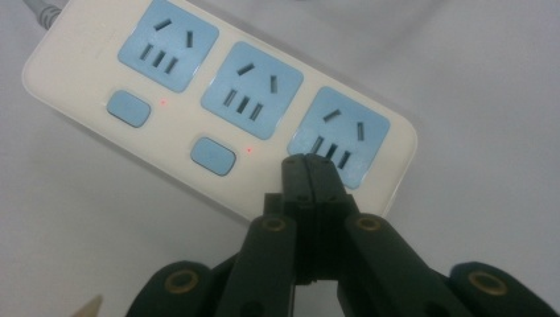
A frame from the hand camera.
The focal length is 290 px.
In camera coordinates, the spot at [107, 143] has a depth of 149 mm.
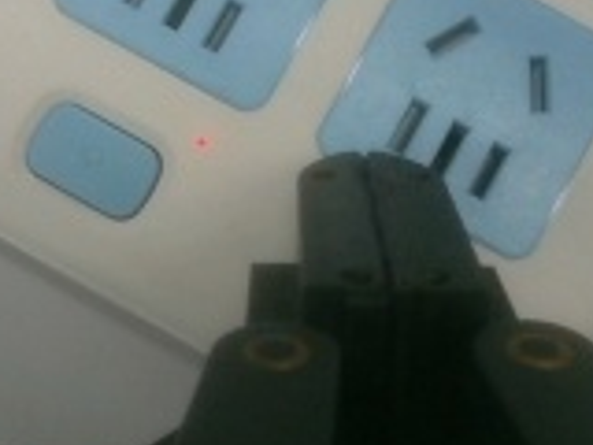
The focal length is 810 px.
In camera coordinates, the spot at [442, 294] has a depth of 77 mm.
